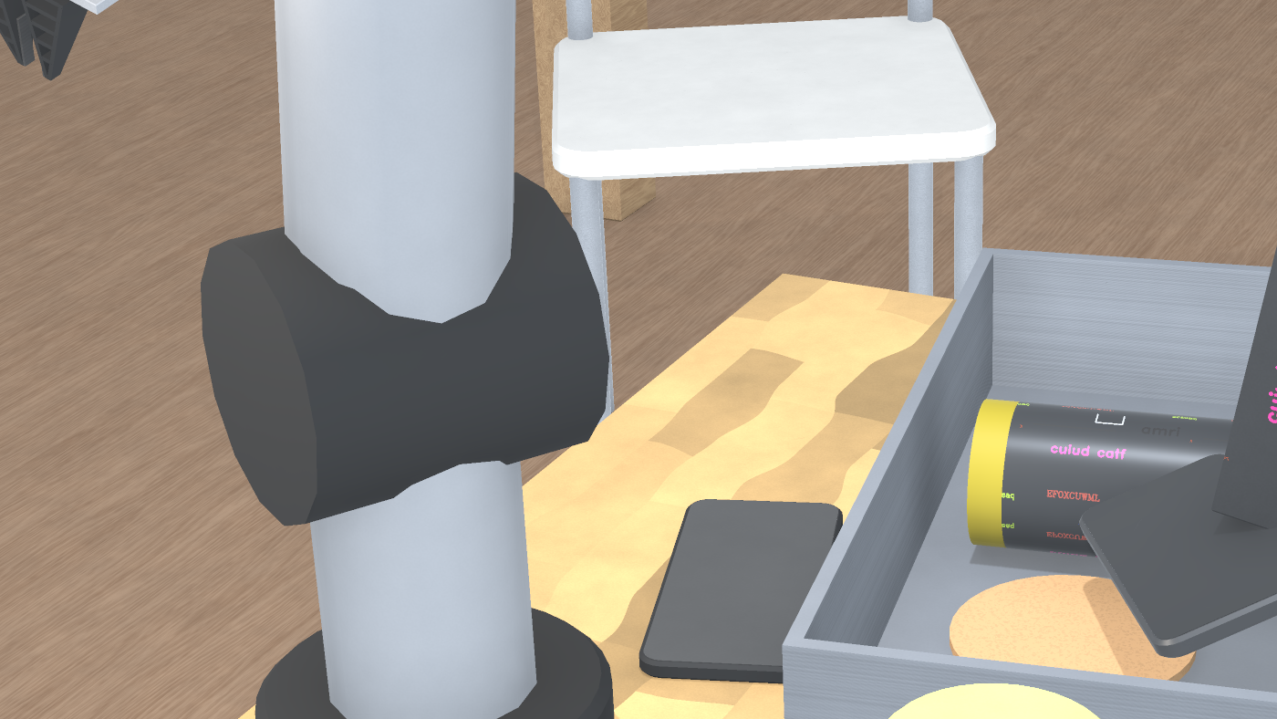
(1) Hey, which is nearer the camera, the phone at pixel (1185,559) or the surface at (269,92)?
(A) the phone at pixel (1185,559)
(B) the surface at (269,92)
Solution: A
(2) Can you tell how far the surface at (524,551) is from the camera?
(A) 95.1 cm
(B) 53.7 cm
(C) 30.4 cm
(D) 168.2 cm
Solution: A
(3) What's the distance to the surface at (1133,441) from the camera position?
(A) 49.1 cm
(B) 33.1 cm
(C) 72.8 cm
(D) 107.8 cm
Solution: D
